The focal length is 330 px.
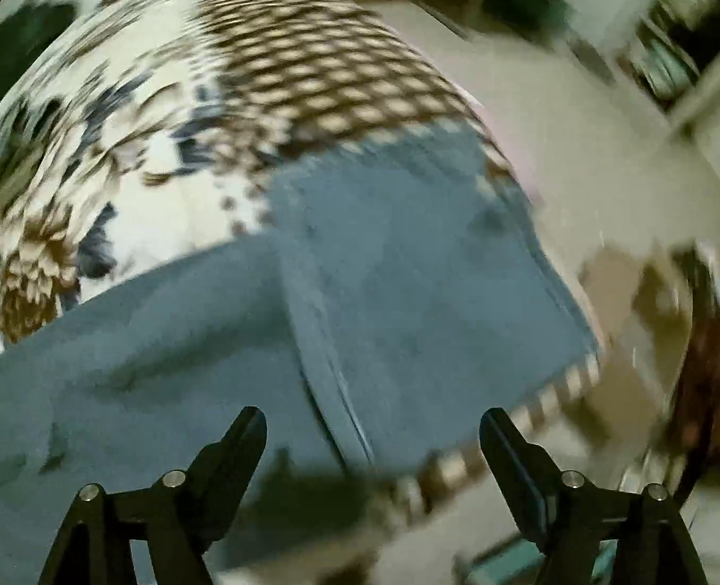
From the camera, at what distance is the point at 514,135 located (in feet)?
2.183

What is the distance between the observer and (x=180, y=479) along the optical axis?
0.193 feet

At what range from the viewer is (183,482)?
0.058 m

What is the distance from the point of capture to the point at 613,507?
4.4cm

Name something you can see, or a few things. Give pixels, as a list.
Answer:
- floor (614,218)

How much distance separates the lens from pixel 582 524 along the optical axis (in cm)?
4.2

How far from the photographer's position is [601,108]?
0.897 meters
